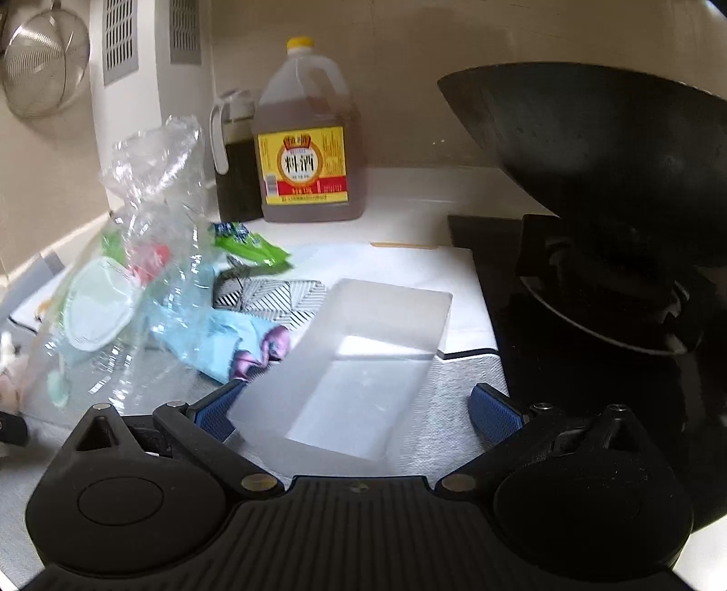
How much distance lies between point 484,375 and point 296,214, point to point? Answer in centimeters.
34.4 centimeters.
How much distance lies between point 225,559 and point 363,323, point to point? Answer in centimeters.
14.4 centimeters.
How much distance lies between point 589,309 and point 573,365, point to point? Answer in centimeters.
6.5 centimeters.
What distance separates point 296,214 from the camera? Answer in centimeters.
42.7 centimeters.
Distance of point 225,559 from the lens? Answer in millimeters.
35 millimeters.
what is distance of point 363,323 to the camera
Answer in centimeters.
17.6 centimeters.
